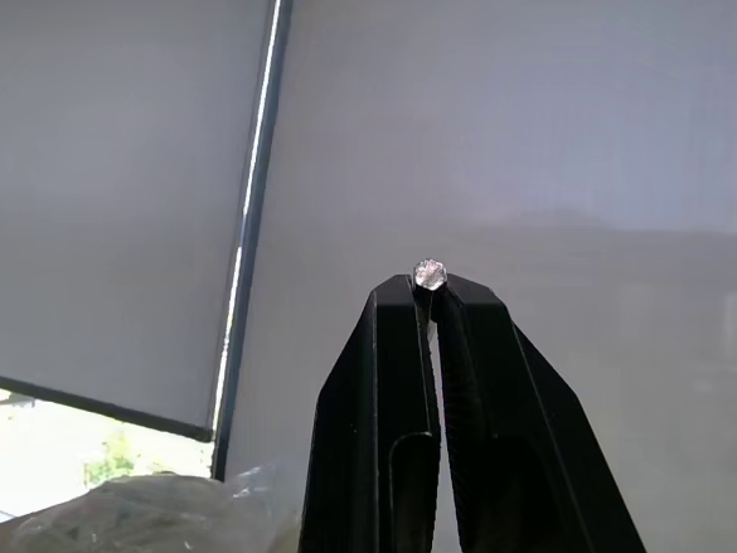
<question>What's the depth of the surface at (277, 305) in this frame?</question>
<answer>about 785 mm</answer>
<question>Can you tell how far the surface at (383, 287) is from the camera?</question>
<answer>about 92 mm</answer>
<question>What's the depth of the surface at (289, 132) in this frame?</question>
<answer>about 783 mm</answer>
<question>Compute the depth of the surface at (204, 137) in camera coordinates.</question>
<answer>about 814 mm</answer>
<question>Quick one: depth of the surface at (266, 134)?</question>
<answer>about 791 mm</answer>
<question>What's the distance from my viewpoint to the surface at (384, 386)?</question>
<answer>about 66 mm</answer>
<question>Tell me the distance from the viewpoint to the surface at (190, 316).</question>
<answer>about 821 mm</answer>
